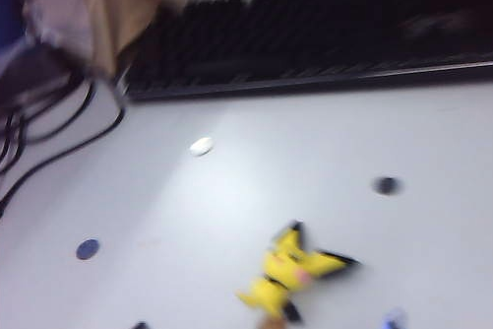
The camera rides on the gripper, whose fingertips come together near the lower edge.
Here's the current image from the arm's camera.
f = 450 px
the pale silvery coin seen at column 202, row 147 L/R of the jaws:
left
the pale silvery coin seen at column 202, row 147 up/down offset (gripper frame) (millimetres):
135 down
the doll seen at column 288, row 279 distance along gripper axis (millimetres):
145
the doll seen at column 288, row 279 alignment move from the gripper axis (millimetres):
7 left, 143 down
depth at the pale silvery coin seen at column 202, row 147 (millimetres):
425
